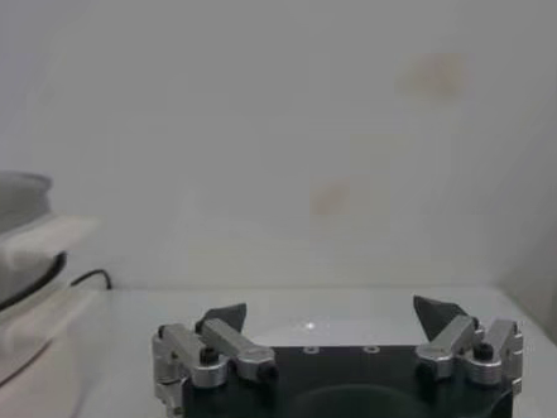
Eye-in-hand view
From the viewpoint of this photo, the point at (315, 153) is 611 mm away.
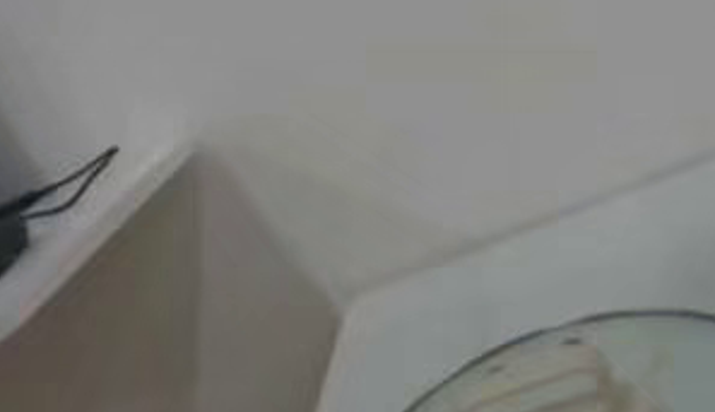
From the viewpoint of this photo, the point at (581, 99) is 674 mm away.
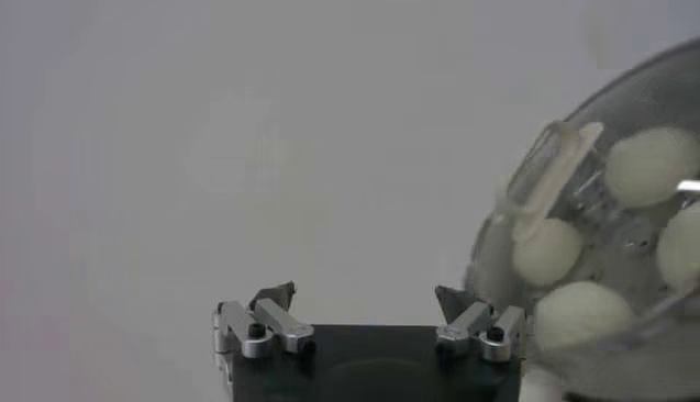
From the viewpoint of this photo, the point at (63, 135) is 602 mm away.
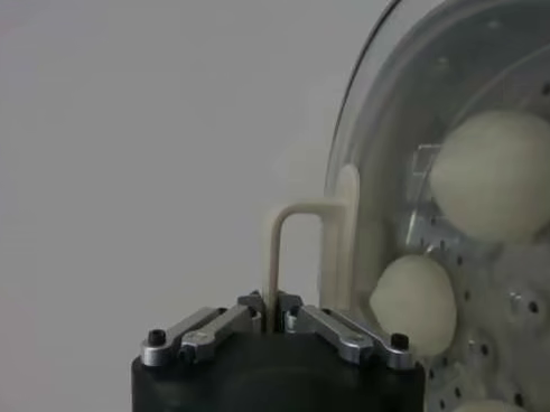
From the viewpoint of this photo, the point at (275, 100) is 483 mm away.
